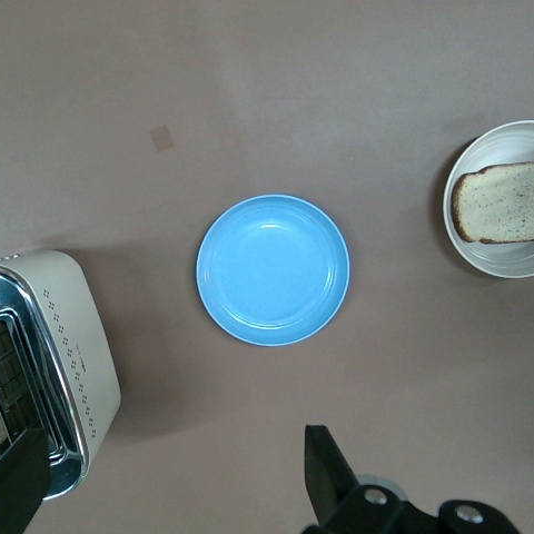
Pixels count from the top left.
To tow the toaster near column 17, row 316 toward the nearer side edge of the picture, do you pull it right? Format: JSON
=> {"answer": "no"}
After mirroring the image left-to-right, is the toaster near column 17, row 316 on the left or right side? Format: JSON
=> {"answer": "right"}
